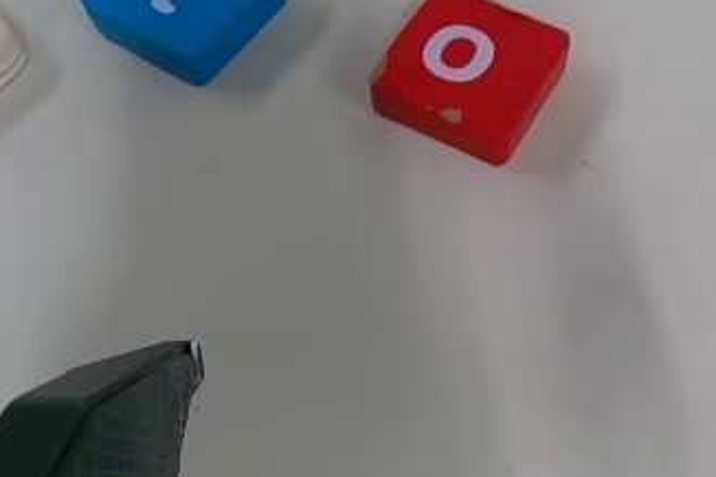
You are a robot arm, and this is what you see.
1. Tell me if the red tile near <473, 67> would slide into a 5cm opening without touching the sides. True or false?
true
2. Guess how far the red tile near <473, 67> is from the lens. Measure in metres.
About 0.178m from the camera.
